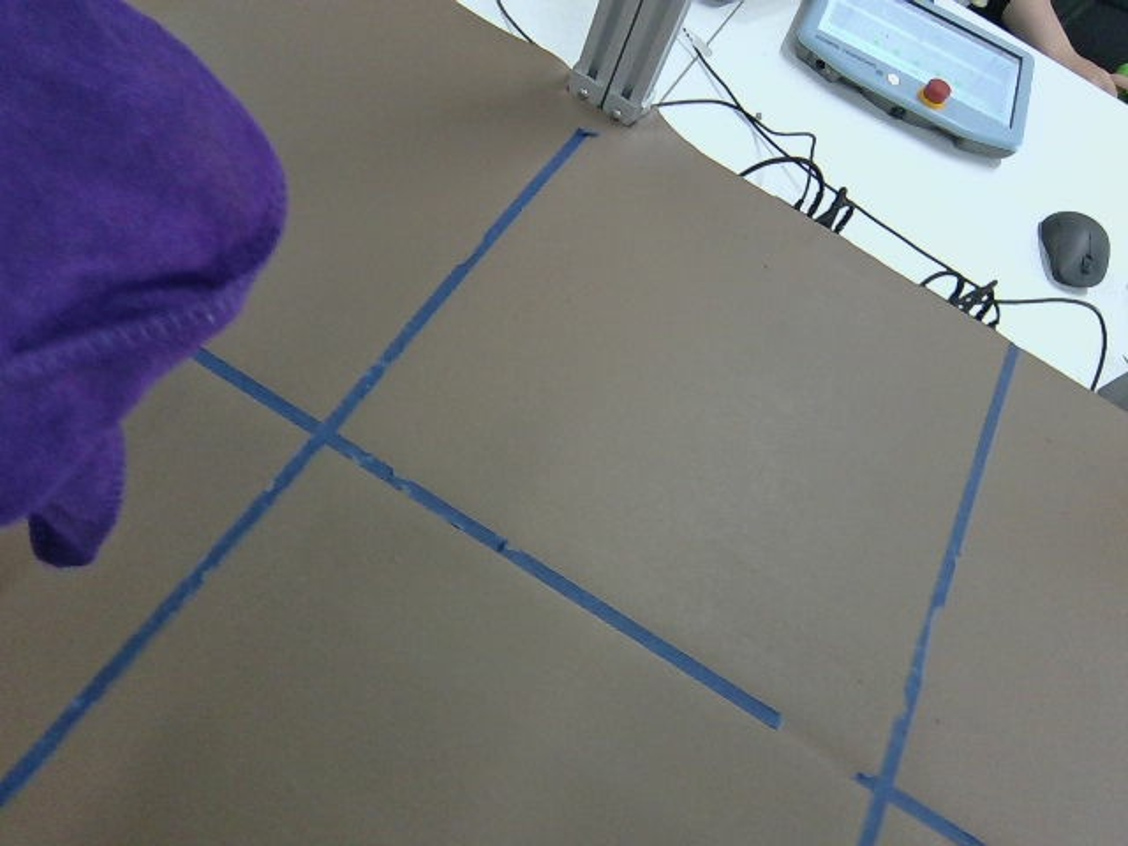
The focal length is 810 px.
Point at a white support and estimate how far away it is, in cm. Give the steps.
Pixel: (631, 34)
Endpoints: (588, 36), (664, 65)
Apparent size = √((664 − 588)² + (65 − 36)²) = 81 px
Physical size ≈ 6.4 cm
Depth = focal length × physical size / apparent size = 810 × 6.4 / 81 = 64.0 cm
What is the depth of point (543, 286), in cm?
58.5
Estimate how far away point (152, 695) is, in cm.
40.2
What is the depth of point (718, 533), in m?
0.530
